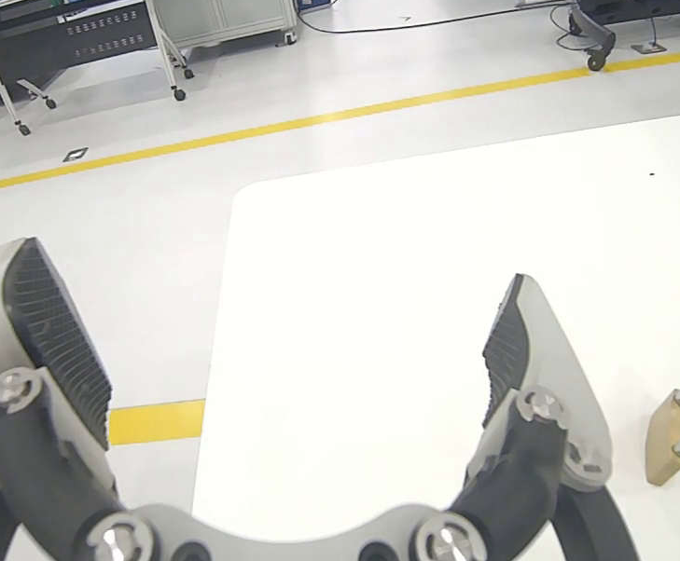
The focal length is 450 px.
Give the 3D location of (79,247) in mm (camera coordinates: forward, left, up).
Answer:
(1698, 1049, 131)

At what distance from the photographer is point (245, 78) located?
2.650 metres

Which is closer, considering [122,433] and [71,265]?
[122,433]

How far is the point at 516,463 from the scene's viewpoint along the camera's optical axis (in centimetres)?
8.0

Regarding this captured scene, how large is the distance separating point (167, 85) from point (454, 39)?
183.2 centimetres

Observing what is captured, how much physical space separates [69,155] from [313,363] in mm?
2585

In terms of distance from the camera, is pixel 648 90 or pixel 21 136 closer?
pixel 648 90

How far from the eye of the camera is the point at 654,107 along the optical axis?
1825 millimetres

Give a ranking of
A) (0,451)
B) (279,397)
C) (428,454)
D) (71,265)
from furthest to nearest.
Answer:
(71,265) > (279,397) > (428,454) > (0,451)

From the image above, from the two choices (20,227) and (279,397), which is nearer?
(279,397)

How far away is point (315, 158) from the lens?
1.937m

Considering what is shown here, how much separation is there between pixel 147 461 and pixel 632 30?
2.915 meters

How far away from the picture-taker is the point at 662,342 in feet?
1.053

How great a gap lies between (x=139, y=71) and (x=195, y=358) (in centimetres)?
271.1

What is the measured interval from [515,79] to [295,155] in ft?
3.785

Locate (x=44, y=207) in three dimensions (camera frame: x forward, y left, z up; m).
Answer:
(1.941, 1.388, 0.340)

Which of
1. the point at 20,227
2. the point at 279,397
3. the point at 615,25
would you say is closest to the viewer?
the point at 279,397

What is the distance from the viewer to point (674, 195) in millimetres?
412

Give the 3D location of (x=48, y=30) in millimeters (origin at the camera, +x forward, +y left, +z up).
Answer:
(2385, 1741, 1497)

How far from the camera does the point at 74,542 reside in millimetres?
61

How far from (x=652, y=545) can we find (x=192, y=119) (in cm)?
257.0

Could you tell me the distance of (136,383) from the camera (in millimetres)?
1241

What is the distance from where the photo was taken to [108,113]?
262.1 centimetres
